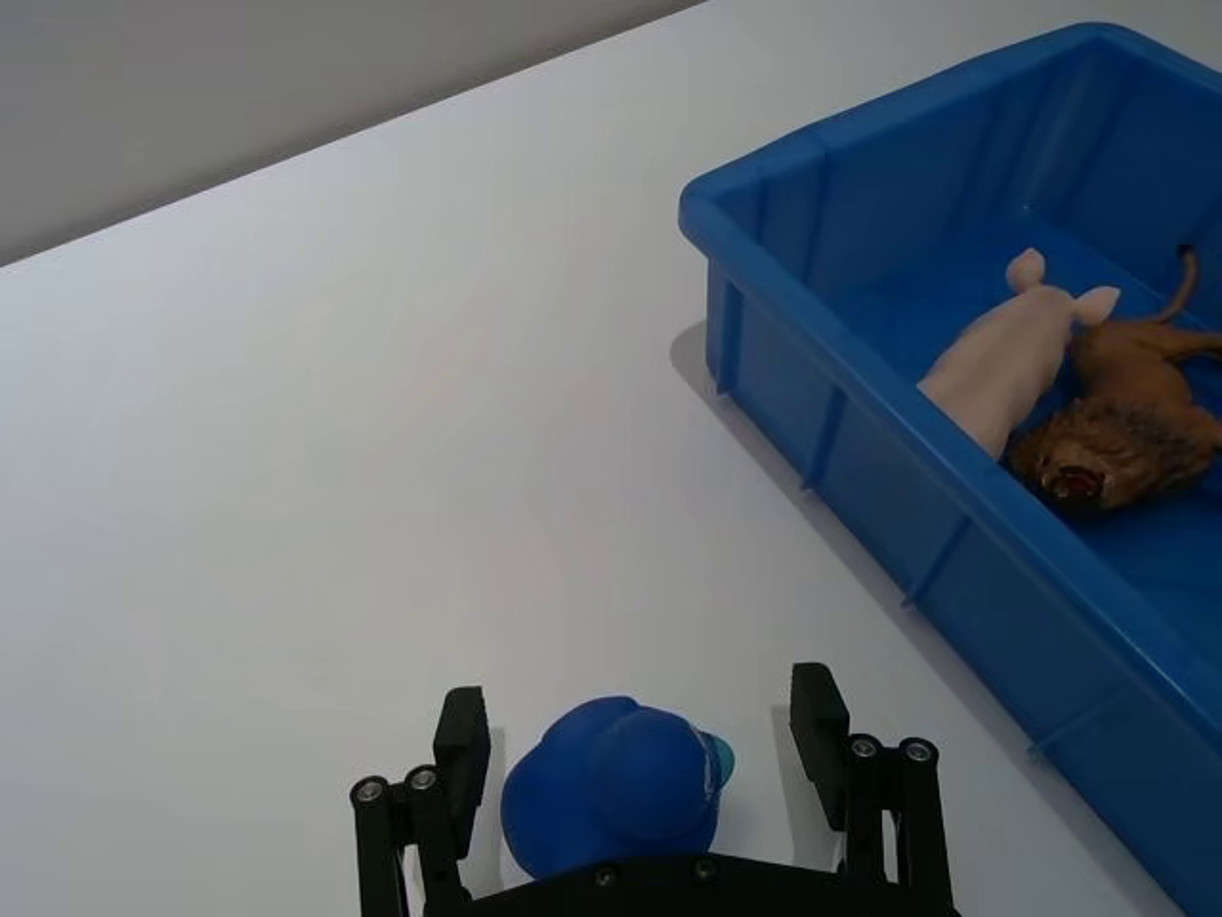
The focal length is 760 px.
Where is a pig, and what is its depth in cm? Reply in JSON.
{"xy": [993, 354], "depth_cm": 19.7}
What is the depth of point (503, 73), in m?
0.396
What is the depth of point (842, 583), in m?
0.219
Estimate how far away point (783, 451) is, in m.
0.242
